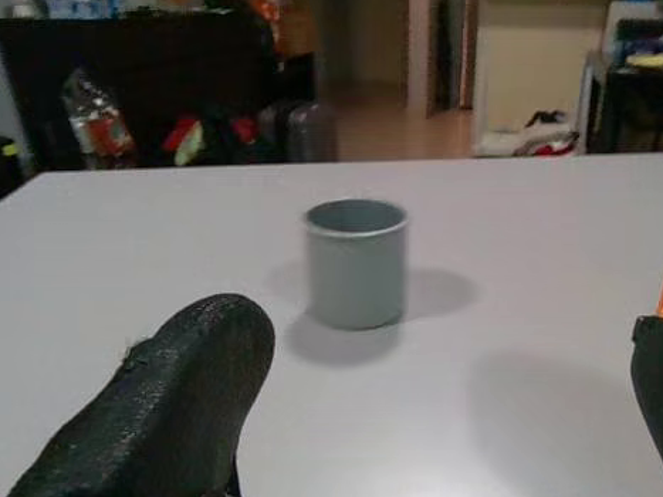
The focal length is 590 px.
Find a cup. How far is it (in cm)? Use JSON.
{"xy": [355, 263], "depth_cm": 37.9}
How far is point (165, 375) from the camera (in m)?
0.07
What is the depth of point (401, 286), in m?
0.41
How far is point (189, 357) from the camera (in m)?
0.07
